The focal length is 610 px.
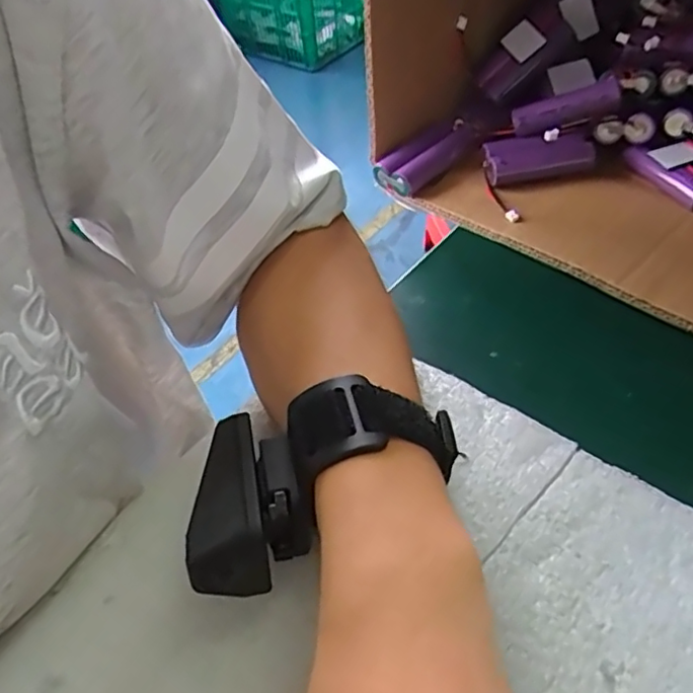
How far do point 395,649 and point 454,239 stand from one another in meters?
0.282

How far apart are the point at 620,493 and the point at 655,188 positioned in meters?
0.228

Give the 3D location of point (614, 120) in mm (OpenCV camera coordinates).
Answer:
(168, -142, 382)

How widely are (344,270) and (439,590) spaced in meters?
0.155

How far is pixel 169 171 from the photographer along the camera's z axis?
0.235m

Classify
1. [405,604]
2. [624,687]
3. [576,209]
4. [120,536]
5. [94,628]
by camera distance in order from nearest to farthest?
1. [405,604]
2. [624,687]
3. [94,628]
4. [120,536]
5. [576,209]

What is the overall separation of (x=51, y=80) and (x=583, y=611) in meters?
0.252

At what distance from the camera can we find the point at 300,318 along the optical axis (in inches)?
10.16

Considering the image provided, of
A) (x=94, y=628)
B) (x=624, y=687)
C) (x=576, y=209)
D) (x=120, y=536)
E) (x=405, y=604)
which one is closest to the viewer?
(x=405, y=604)

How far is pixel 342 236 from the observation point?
0.998 feet

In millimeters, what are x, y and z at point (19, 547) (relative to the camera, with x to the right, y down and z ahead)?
(-115, 71, 215)

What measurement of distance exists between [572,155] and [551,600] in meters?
0.285

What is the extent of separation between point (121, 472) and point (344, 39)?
2.255 meters

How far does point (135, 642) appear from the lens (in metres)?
0.228

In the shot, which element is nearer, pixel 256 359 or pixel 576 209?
pixel 256 359

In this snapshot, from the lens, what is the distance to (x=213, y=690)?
0.216 m

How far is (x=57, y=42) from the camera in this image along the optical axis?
0.180 m

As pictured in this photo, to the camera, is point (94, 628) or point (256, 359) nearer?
point (94, 628)

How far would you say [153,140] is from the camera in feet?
0.745

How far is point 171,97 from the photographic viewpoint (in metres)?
0.224

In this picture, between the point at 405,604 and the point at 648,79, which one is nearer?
the point at 405,604

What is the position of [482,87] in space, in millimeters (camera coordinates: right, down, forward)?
(96, -182, 430)

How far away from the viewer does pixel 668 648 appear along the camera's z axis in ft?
0.694
